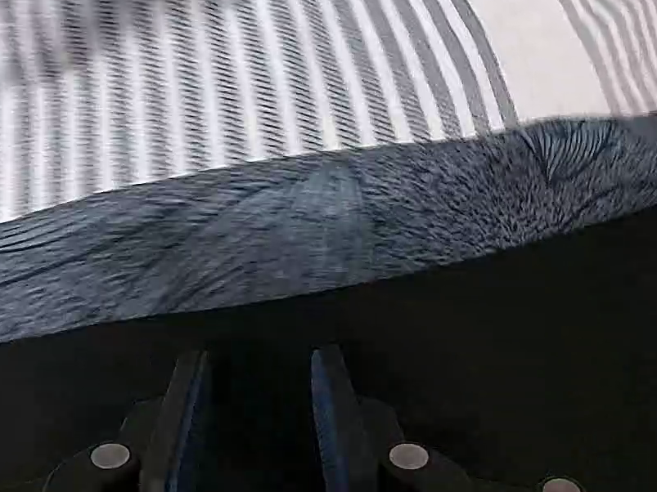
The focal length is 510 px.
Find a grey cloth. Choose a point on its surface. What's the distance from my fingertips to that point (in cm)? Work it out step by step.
Where the fingertips would meet: at (256, 355), depth ≈ 13.1 cm
Grey cloth: at (308, 223), depth ≈ 15.4 cm
Ahead = object depth − fingertip depth = 15.4 − 13.1 = 2.3 cm
Right of the fingertips ≈ 1.6 cm
Down from the fingertips ≈ -3.5 cm
Total distance = √(ahead² + right² + down²) = √(2.3² + 1.6² + (-3.5)²) = 4.5 cm
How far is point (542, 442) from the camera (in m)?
0.126
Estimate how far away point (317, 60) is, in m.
0.187
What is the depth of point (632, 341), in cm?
13.4
